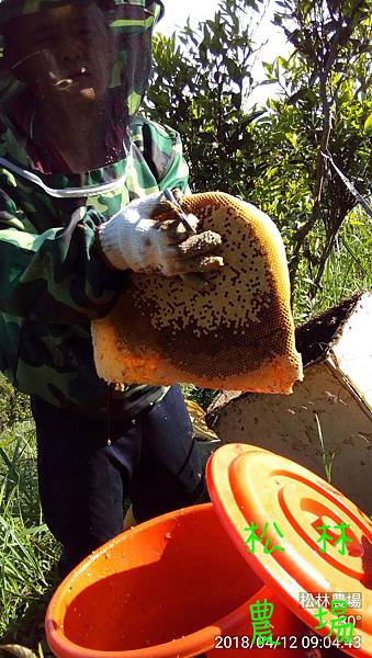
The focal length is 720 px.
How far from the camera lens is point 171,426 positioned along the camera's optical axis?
6.79 feet

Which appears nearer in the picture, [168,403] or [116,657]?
[116,657]

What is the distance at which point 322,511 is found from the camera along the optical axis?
5.12 ft

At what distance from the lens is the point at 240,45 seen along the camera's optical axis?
3293 mm

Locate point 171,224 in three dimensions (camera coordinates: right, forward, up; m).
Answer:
(-0.03, 1.32, 0.19)

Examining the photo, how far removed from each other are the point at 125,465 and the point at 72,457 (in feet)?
0.54

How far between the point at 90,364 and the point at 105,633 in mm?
654

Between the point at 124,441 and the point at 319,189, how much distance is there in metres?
1.69

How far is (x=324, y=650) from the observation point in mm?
1368

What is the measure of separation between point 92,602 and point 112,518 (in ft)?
0.98

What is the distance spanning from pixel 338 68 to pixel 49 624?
2.68 meters

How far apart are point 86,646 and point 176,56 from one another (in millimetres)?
2641

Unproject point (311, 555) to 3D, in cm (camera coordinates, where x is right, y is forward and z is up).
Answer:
(24, 137, -43)

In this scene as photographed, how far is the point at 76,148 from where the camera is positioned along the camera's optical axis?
5.75ft

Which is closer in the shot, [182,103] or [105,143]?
[105,143]

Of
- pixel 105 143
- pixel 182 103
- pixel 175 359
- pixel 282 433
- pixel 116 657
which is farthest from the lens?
pixel 182 103

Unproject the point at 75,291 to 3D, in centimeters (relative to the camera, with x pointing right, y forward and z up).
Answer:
(-22, 142, 7)

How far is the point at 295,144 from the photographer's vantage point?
3406 mm

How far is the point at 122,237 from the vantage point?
134 cm

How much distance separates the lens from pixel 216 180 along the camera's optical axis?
346 centimetres

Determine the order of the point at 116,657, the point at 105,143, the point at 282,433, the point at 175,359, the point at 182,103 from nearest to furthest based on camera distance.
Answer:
the point at 116,657 → the point at 175,359 → the point at 105,143 → the point at 282,433 → the point at 182,103

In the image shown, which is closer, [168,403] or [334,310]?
[168,403]

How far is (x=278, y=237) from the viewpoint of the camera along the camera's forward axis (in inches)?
56.7
